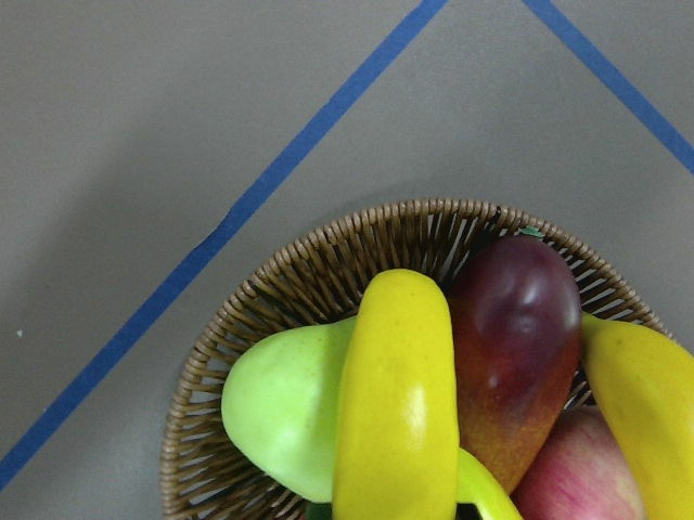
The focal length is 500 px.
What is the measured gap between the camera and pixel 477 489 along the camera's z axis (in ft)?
0.515

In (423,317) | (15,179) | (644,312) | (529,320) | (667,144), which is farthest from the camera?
(667,144)

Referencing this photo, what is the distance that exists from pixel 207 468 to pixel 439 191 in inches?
6.70

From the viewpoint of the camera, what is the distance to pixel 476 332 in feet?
0.608

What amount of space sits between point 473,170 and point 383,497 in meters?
0.170

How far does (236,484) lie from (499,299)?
147 millimetres

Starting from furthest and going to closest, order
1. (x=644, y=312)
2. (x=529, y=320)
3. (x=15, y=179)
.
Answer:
(x=15, y=179)
(x=644, y=312)
(x=529, y=320)

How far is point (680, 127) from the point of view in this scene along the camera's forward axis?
0.854 feet

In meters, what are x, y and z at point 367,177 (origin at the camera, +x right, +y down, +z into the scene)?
(0.010, -0.041, 0.250)

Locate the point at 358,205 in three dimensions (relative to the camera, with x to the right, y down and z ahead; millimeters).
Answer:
(6, -27, 251)

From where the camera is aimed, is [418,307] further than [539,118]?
No

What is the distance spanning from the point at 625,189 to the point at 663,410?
136 millimetres

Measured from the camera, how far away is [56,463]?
0.813ft

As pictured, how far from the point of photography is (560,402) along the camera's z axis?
18.9cm

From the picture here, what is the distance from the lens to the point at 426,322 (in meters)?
0.158

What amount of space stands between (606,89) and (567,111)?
2.4cm

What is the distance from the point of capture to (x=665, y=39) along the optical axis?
25.7 centimetres

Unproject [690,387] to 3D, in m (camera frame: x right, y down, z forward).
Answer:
(0.113, 0.043, 0.164)

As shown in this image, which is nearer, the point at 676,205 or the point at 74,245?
the point at 74,245

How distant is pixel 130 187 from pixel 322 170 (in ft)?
0.307

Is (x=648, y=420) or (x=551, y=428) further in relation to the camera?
(x=551, y=428)

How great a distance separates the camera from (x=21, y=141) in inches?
9.37

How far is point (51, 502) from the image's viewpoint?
24.9 centimetres
